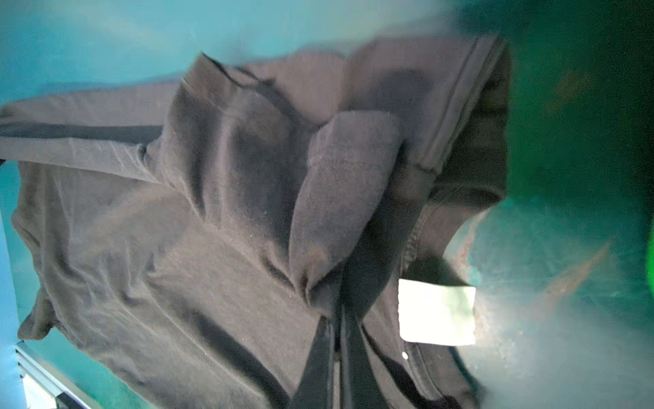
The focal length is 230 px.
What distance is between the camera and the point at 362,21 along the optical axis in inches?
5.62

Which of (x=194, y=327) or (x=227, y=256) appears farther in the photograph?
(x=194, y=327)

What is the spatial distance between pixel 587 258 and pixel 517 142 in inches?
2.56

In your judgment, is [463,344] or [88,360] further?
[88,360]

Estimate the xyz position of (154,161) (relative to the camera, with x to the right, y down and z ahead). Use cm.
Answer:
(-14.7, -2.8, 19.5)

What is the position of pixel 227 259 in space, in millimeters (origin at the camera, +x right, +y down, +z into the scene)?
(-90, 53, 207)

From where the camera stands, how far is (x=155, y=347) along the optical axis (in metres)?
0.276

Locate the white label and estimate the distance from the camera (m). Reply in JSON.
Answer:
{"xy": [436, 312], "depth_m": 0.147}

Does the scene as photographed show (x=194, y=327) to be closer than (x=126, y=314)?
Yes

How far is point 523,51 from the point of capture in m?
0.117

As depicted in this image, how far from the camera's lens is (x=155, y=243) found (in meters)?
0.243

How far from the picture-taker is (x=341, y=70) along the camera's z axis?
0.146 metres

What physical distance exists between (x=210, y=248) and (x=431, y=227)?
189mm

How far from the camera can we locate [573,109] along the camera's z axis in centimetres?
11.3

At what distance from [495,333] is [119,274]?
0.384 metres

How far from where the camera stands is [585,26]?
108 mm

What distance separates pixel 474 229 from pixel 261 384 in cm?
22.2

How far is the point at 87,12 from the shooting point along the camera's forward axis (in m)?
0.253
